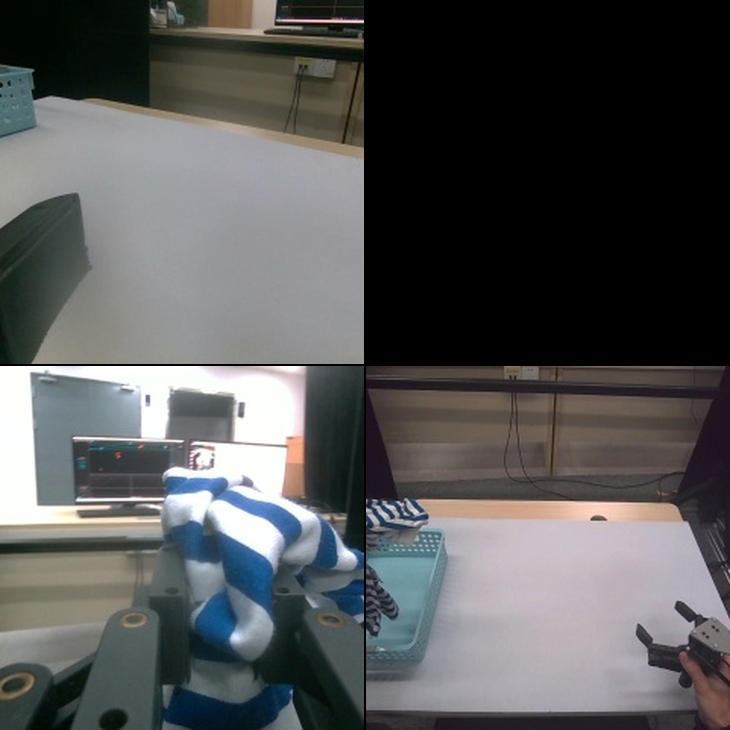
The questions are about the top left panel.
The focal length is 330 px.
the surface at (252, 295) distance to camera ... 0.21 m
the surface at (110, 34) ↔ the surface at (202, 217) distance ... 1.13 m
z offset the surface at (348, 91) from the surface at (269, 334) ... 1.15 m
